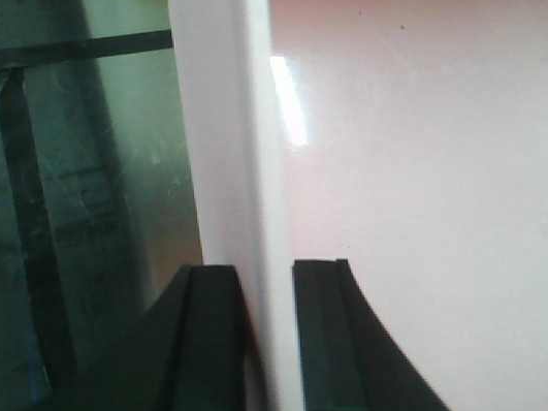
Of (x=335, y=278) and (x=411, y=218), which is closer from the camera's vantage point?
(x=335, y=278)

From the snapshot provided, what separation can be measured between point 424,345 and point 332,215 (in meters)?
0.062

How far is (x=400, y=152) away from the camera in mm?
213

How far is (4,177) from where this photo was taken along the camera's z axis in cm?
29.6

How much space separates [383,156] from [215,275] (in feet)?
0.416

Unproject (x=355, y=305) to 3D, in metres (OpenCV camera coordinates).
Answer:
(0.014, 0.017, 0.090)

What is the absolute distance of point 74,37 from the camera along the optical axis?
1.134 feet

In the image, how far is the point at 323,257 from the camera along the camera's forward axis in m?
0.200

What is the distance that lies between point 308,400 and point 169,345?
0.073 ft

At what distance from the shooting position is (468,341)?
8.51 inches

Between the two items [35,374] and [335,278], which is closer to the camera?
[335,278]

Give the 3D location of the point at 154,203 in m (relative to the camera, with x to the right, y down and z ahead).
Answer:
(-0.072, -0.001, 0.309)

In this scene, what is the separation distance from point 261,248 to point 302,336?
15 mm

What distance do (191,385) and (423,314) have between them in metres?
0.153

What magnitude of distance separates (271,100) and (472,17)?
182 mm

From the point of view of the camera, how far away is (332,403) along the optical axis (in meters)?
0.071

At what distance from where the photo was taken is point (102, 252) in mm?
291

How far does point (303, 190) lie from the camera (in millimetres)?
200

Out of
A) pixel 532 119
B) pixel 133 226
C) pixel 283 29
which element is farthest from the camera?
pixel 133 226

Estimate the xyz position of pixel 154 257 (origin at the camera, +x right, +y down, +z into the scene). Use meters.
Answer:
(-0.069, 0.030, 0.297)

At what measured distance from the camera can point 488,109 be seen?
22.6 centimetres

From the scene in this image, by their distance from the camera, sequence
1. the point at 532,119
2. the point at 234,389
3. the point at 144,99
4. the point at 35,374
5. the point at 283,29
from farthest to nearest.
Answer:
the point at 144,99 > the point at 35,374 > the point at 532,119 > the point at 283,29 > the point at 234,389

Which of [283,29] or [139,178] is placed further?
[139,178]
